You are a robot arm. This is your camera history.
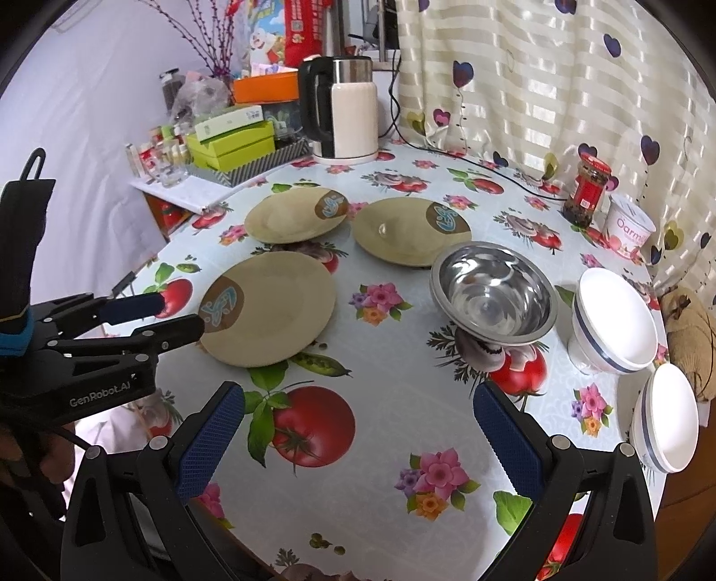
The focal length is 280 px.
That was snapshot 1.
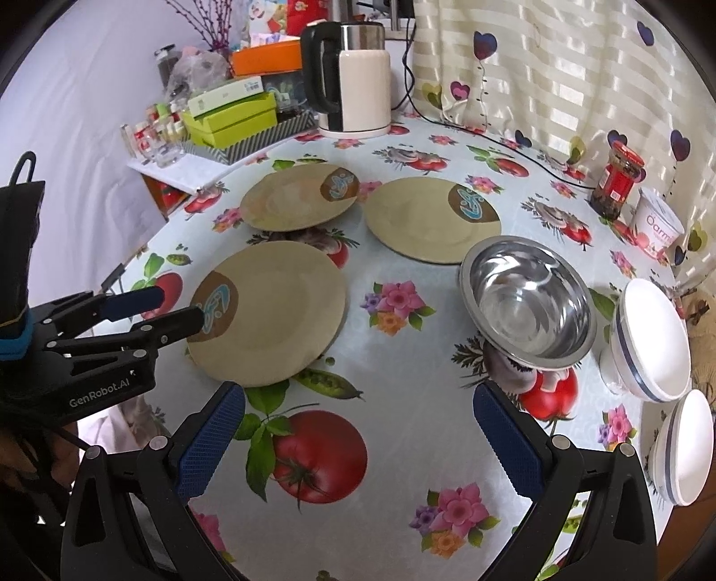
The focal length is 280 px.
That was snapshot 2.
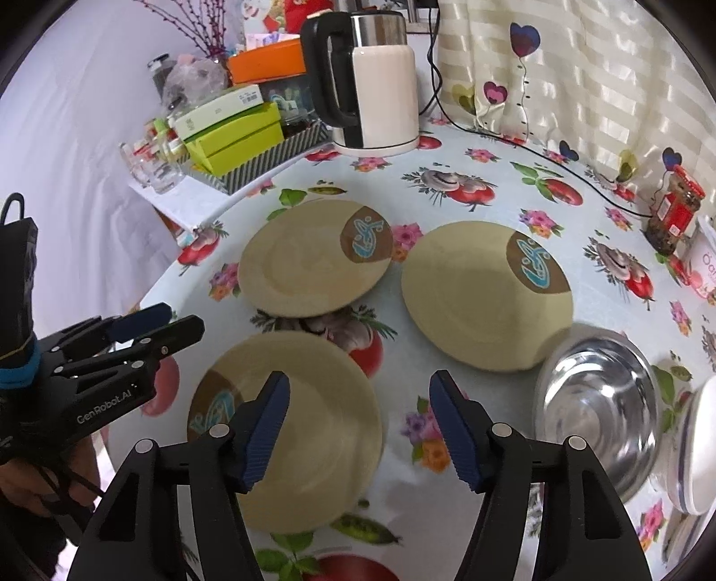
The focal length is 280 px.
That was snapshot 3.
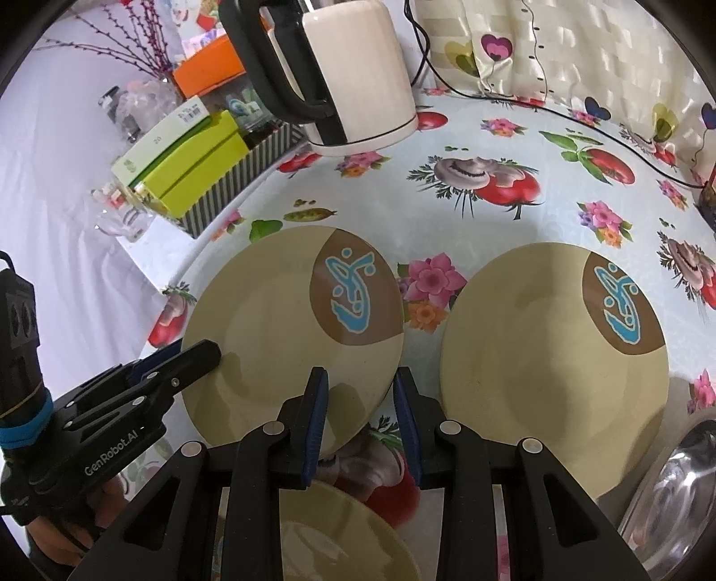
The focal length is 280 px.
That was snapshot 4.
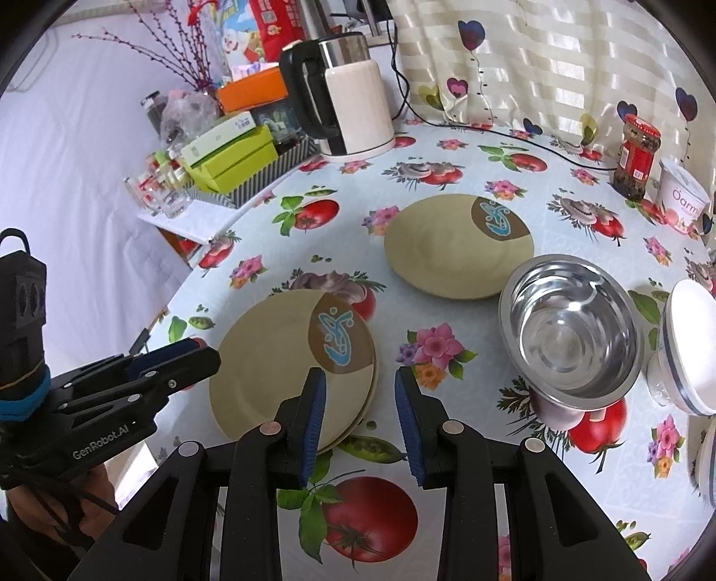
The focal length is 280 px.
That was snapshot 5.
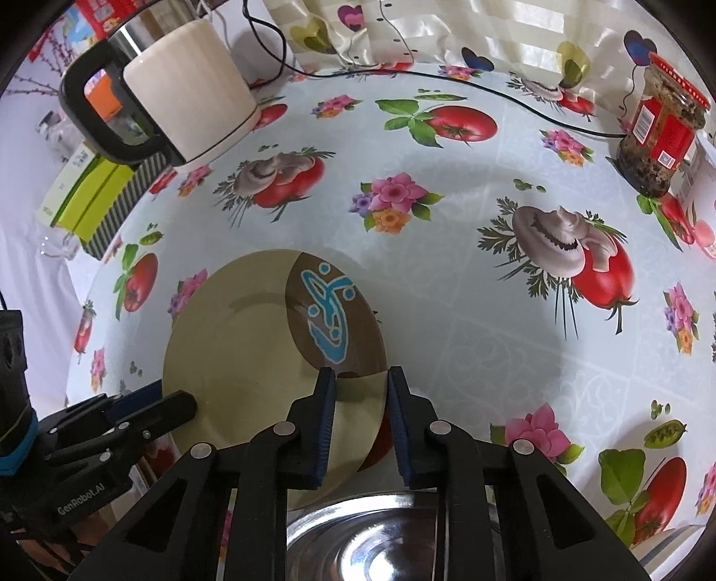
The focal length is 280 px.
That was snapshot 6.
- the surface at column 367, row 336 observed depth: 12.5 centimetres
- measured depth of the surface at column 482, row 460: 6.3 centimetres
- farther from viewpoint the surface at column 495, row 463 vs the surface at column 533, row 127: The surface at column 533, row 127
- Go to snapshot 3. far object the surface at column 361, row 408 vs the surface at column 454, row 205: The surface at column 454, row 205
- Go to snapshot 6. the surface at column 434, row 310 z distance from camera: 14.2 centimetres
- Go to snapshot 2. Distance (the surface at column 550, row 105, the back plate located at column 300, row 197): 51.0 centimetres
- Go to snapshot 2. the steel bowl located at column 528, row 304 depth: 22.1 centimetres
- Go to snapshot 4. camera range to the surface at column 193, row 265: 26.0 centimetres
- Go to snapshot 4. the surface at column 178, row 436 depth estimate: 17.2 centimetres
